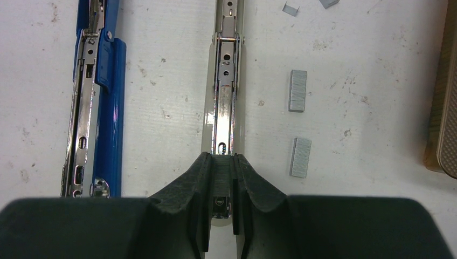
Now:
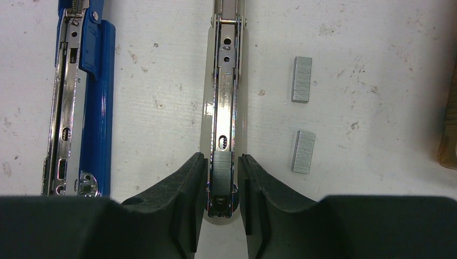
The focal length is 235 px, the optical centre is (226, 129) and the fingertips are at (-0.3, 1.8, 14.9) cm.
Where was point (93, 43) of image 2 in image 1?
[106, 59]
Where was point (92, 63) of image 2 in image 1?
[106, 78]
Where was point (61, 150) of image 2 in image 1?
[78, 157]
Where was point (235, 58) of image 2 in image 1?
[233, 72]
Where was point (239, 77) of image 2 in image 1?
[237, 89]
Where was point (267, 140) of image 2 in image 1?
[266, 146]
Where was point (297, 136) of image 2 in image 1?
[295, 142]
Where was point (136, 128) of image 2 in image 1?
[145, 136]
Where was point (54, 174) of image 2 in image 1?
[71, 180]
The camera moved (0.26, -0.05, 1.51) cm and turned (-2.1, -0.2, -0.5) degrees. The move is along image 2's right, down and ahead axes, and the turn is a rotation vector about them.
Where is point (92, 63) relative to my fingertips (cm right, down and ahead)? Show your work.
In image 1: (106, 78)
Lens distortion: small
Without the rotation = (106, 78) rotated by (2.1, 0.2, 0.5) degrees = (106, 68)
Disparity in x = 106 - 92 = 14 px
Pixels from centre = 106 - 226 = -120 px
Depth = (focal length * move right - pixels from centre * move ahead) / disparity = (235 * 0.26 - (-120) * 1.51) / 14 = (61.1 - (-181.2)) / 14 = 242.3 / 14 = 17.3 cm
Right of the camera = (x - centre x) * depth / focal length = (92 - 226) * 17.3 / 235 = -9.9 cm
Down from the camera = (y - centre y) * depth / focal length = (63 - 129) * 17.3 / 235 = -4.9 cm
From the fingertips = (right, down, depth) - fingertips = (-9.9, -4.9, 17.3) - (-0.3, 1.8, 14.9) = (-9.6, -6.7, 2.4) cm
Between the fingers? no
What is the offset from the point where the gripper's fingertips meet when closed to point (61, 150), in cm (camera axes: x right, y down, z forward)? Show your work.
In image 1: (78, 157)
Lens distortion: small
Without the rotation = (78, 157) rotated by (2.1, 0.2, 0.5) degrees = (79, 147)
Disparity in x = 79 - 61 = 18 px
Pixels from centre = 79 - 226 = -147 px
Depth = (focal length * move right - pixels from centre * move ahead) / disparity = (235 * 0.26 - (-147) * 1.51) / 18 = (61.1 - (-221.97)) / 18 = 283.07 / 18 = 15.7 cm
Right of the camera ~ -11.2 cm
Down from the camera ~ 1.4 cm
From the fingertips = (right, down, depth) - fingertips = (-11.2, 1.4, 15.7) - (-0.3, 1.8, 14.9) = (-10.9, -0.4, 0.8) cm
Between the fingers? no
